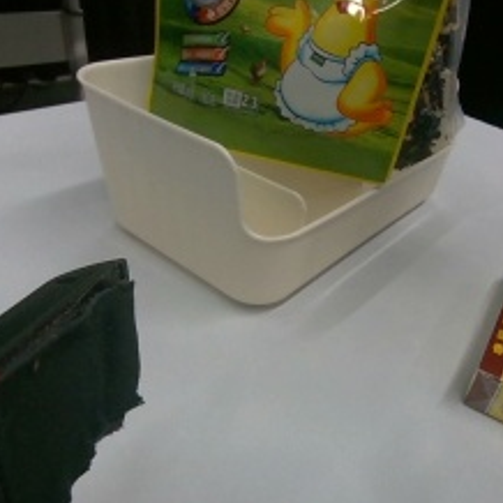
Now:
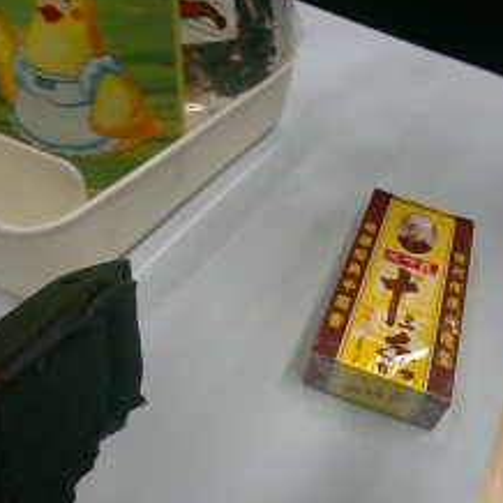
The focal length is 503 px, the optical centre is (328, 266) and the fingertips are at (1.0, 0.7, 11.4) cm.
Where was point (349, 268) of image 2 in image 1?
out of view
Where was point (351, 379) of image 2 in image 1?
out of view
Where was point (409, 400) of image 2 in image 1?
out of view
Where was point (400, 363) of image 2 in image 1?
out of view
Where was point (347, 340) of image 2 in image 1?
out of view
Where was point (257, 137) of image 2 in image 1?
[415, 205]
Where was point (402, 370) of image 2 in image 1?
out of view
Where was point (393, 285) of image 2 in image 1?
out of view
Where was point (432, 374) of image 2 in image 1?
out of view
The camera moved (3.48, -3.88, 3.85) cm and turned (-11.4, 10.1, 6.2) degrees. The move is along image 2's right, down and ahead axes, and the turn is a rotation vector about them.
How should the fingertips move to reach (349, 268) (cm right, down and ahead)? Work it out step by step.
In image 1: out of view, so can't triangulate
Depth by eye ≈ 23.2 cm
Right of the camera = (x − centre x) × depth / focal length = (349 − 328) × 23.2 / 503 = 1.0 cm
Down from the camera = (y − centre y) × depth / focal length = (268 − 266) × 23.2 / 503 = 0.1 cm
Offset = (right, down, depth) − fingertips = (1.0, 0.1, 23.2) − (1.0, 0.7, 11.4) = (0.0, -0.6, 11.8) cm
Between the fingers? no
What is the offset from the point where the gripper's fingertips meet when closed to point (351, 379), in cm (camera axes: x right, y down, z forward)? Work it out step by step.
In image 1: out of view, so can't triangulate
Depth by eye ≈ 20.1 cm
Right of the camera = (x − centre x) × depth / focal length = (351 − 328) × 20.1 / 503 = 0.9 cm
Down from the camera = (y − centre y) × depth / focal length = (379 − 266) × 20.1 / 503 = 4.5 cm
Offset = (right, down, depth) − fingertips = (0.9, 4.5, 20.1) − (1.0, 0.7, 11.4) = (-0.1, 3.8, 8.7) cm
Between the fingers? no
